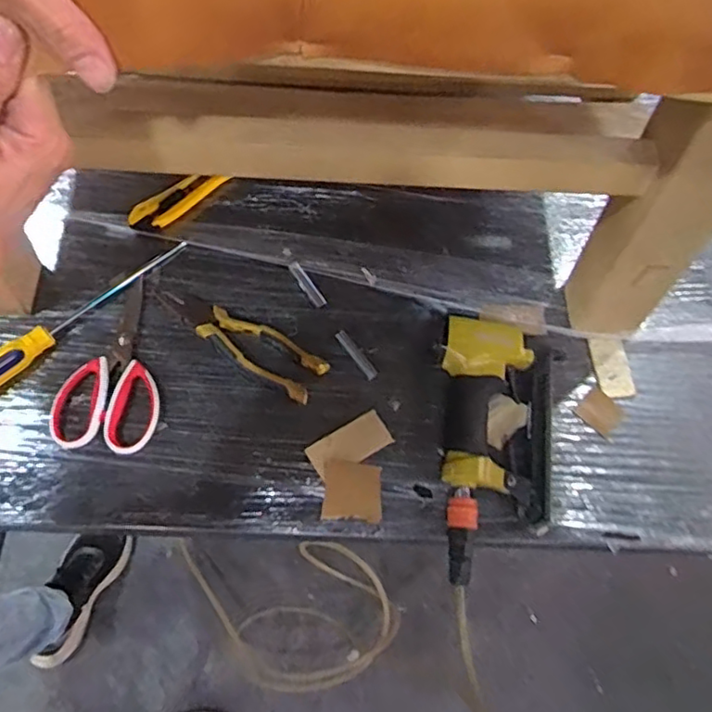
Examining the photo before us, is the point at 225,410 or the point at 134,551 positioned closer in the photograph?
the point at 225,410

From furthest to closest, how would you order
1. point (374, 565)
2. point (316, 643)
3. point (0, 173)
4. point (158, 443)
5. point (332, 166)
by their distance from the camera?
point (374, 565) > point (316, 643) > point (158, 443) > point (332, 166) > point (0, 173)

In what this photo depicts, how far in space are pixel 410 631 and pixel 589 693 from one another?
13.22 inches

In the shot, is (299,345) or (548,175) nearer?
(548,175)

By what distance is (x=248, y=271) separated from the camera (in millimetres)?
682

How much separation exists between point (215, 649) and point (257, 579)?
0.473ft

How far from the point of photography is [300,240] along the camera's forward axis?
27.62 inches

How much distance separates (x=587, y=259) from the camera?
57.9 cm

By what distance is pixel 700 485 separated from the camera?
2.003 feet

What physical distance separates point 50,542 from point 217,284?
84.4 cm

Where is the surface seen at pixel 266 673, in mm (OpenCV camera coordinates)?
(-167, 594, 1152)

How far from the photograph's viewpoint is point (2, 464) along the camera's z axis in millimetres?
579

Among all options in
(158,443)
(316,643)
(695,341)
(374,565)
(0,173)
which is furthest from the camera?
(374,565)

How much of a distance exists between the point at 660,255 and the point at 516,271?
17.7 cm

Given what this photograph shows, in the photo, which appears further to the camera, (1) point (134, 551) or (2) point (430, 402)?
(1) point (134, 551)

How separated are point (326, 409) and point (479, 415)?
0.154 metres

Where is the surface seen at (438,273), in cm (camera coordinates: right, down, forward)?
(9.3, -9.2, 69.3)

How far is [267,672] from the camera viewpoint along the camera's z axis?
115.3cm

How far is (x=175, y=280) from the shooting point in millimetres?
668

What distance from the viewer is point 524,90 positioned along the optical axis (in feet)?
2.041

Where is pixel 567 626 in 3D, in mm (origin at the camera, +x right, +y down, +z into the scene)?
(400, 510, 1164)

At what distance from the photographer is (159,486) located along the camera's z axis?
1.911 ft

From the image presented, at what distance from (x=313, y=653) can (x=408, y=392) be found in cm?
76.3
